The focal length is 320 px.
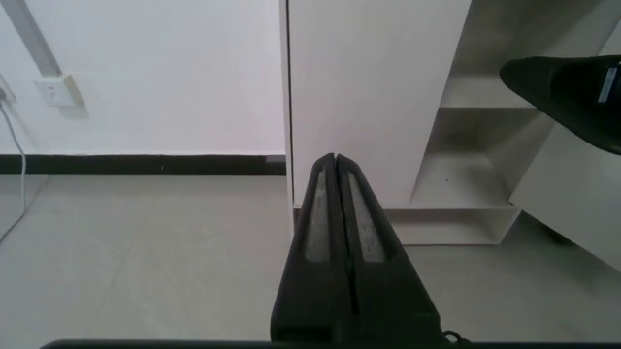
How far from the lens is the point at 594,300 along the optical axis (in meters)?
0.606

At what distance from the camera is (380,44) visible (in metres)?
0.408

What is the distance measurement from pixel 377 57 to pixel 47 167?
2.784ft

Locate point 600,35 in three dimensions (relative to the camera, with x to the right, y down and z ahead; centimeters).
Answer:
(38.6, -18.8, 41.6)

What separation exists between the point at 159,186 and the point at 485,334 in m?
0.764

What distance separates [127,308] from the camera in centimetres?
56.6

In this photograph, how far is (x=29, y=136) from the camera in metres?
0.747

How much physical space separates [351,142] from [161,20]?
17.44 inches

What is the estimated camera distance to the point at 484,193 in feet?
2.020

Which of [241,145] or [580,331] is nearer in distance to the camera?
[580,331]

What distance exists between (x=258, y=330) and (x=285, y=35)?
46.9 centimetres

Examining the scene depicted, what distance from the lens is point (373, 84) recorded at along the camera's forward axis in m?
0.443

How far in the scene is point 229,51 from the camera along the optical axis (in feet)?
2.113

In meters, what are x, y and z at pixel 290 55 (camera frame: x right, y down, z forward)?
(-0.024, -0.158, 0.412)

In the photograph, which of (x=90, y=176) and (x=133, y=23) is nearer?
(x=133, y=23)

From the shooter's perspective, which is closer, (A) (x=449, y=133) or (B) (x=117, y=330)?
(B) (x=117, y=330)

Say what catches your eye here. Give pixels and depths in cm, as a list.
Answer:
- cabinet (389,97): 45.4 cm

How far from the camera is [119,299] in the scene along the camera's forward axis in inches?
22.82
